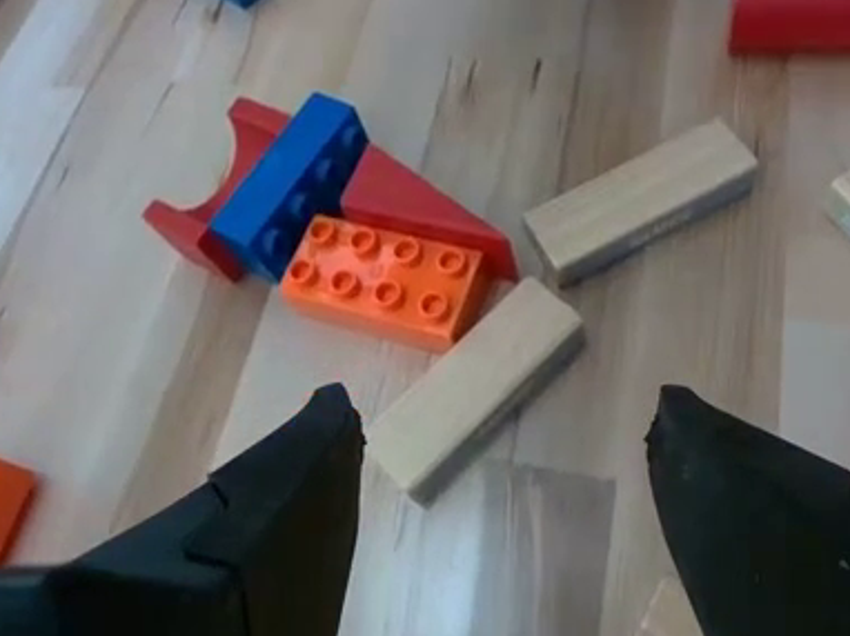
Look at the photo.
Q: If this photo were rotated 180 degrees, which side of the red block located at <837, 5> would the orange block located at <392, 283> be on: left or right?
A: right
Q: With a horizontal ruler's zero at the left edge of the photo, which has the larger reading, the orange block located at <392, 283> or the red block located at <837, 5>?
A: the red block
